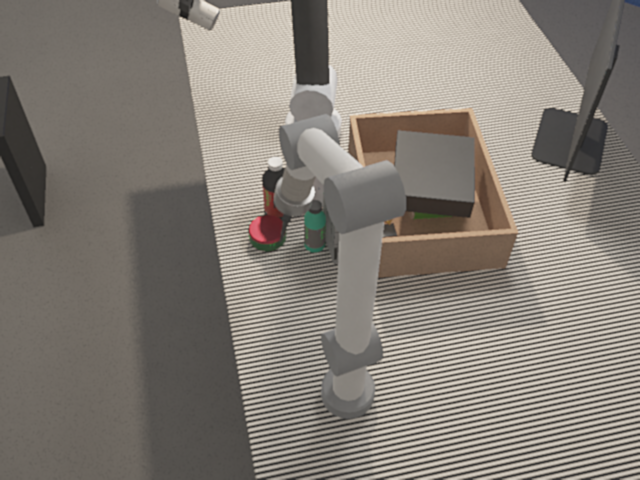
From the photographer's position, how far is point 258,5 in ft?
7.18

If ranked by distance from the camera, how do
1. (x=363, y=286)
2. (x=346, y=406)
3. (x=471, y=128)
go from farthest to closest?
(x=471, y=128) > (x=346, y=406) > (x=363, y=286)

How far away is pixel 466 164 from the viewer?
1.54 metres

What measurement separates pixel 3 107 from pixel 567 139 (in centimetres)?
176.7

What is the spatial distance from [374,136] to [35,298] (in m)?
1.34

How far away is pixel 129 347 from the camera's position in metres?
2.23

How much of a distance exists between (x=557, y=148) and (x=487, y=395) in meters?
0.74

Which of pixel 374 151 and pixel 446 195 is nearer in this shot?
pixel 446 195

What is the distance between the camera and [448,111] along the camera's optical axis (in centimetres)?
168.4

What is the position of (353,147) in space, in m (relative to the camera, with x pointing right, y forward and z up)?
(0.079, 1.647, 0.219)

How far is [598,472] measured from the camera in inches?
48.77

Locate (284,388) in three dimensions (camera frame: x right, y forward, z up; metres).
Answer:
(-0.068, 1.338, -0.285)

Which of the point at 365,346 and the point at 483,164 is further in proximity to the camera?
the point at 483,164

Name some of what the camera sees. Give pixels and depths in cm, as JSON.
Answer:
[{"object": "can", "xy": [266, 233], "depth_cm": 154.2}, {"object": "monitor", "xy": [563, 121], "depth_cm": 183.3}]

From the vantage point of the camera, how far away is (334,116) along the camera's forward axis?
1.80m

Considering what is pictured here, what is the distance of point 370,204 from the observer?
876mm

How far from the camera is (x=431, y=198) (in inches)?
58.50

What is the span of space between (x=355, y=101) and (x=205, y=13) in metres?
0.51
